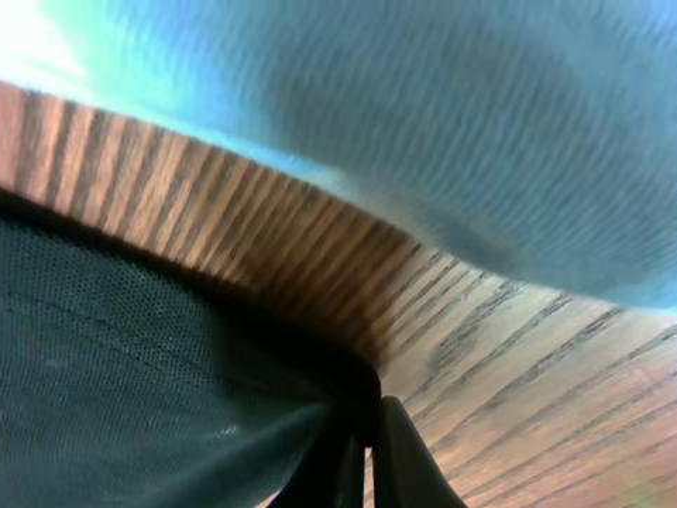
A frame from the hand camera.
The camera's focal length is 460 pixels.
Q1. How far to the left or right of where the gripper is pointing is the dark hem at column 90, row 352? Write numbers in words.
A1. Left by fifty-nine millimetres

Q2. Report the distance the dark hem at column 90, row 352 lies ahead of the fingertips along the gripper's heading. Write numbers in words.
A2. Eight millimetres

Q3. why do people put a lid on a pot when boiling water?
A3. It traps heat so the water boils faster.

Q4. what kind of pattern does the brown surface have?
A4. It has dark, streaky wood-grain lines.

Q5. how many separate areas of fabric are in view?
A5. There are two, one light blue and one dark.

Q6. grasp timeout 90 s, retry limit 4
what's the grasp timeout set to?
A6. The grasp timeout is 90 s.

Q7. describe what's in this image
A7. A close-up of a wood-grain surface with light blue fabric across the top, dark fabric at lower left, and black gripper tips at the bottom edge.

